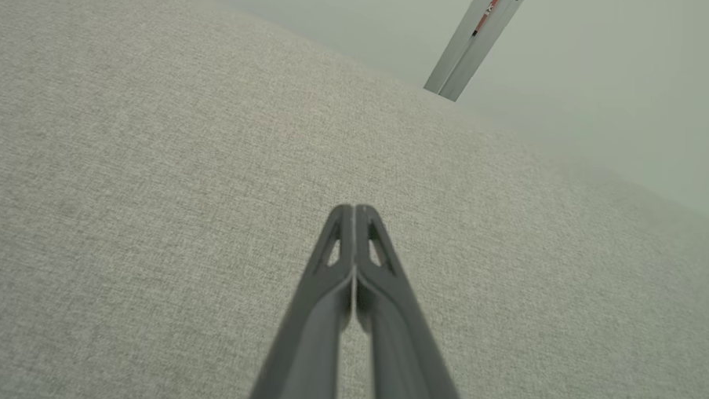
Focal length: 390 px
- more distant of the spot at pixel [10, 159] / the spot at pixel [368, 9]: The spot at pixel [368, 9].
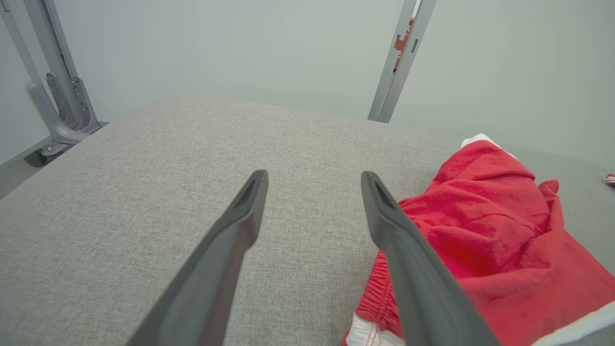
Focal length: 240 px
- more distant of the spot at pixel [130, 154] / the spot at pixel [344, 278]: The spot at pixel [130, 154].
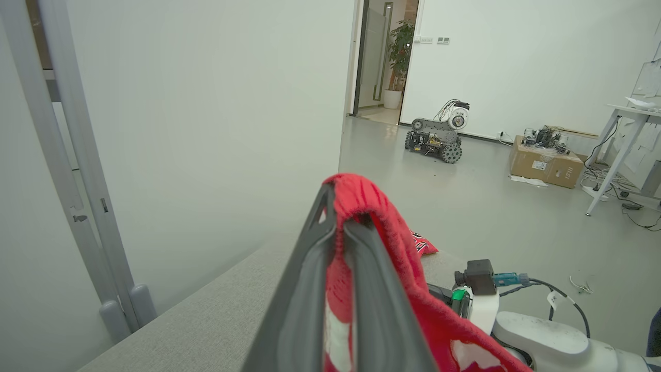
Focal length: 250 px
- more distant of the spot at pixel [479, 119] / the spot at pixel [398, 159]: The spot at pixel [479, 119].
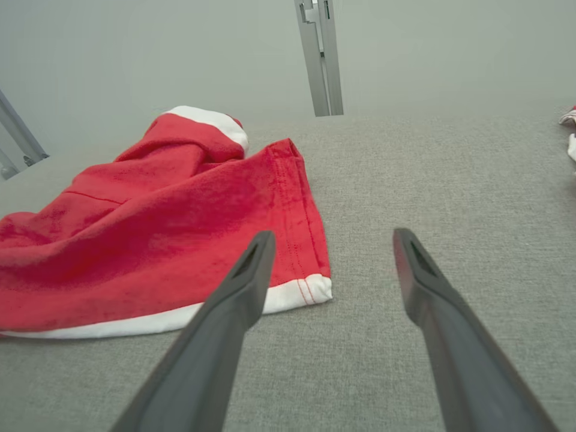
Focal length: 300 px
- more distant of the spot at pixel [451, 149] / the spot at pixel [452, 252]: The spot at pixel [451, 149].
